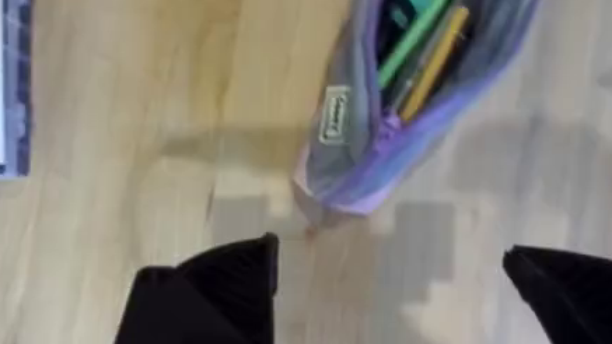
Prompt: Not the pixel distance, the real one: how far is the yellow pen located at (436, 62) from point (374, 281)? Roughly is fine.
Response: 17 cm.

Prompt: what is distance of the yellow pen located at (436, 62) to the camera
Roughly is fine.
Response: 37 cm.

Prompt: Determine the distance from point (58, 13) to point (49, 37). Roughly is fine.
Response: 2 cm.

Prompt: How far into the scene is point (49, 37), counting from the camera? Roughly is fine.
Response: 41 cm.

